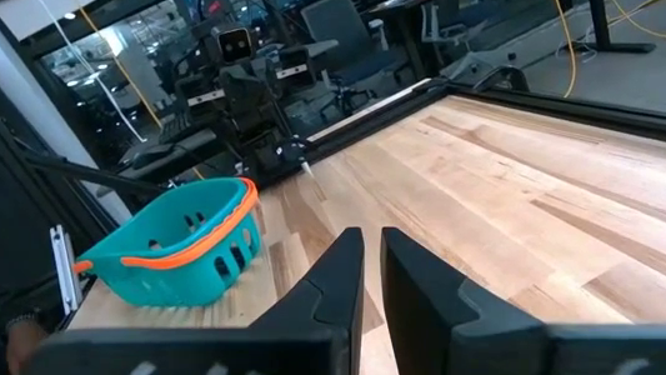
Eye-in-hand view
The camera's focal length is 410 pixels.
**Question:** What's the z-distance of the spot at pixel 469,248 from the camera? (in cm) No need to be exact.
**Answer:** 38 cm.

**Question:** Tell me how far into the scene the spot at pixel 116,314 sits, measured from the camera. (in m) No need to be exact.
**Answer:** 0.56 m.

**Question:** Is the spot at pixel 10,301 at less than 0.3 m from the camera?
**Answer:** No.

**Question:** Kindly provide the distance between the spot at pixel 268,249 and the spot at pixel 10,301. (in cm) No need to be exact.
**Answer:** 56 cm.

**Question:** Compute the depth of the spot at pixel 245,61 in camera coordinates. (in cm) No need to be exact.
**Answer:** 58 cm.

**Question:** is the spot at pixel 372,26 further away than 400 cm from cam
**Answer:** No.

